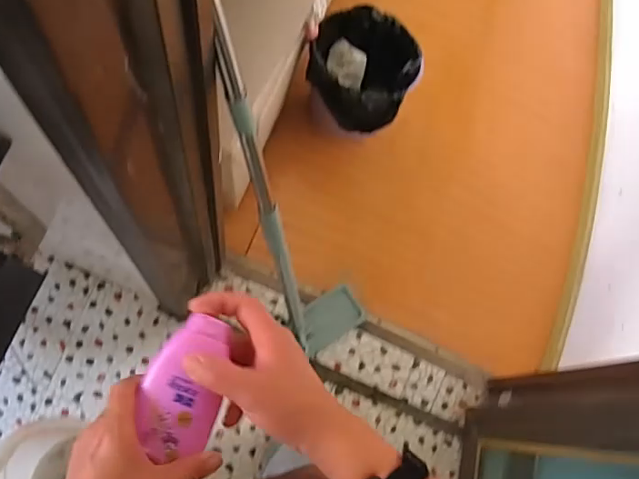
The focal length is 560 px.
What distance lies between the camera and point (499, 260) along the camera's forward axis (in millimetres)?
1355

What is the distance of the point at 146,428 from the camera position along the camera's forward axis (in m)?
0.37

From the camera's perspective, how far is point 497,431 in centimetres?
104.8

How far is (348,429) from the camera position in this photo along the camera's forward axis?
1.218 feet

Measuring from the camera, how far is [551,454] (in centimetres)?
85.7

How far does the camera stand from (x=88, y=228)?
3.886ft

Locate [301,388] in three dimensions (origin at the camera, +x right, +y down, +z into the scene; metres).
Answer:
(-0.012, 0.104, 0.382)

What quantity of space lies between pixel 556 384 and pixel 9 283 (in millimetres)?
1006

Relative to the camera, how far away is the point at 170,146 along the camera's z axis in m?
0.59

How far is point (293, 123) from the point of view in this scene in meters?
1.40

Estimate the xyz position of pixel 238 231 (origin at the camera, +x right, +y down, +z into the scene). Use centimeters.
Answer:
(-17.8, -1.8, 122.8)

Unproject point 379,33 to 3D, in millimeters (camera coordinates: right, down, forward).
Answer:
(147, -463, 1190)

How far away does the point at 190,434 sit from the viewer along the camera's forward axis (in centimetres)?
37.9
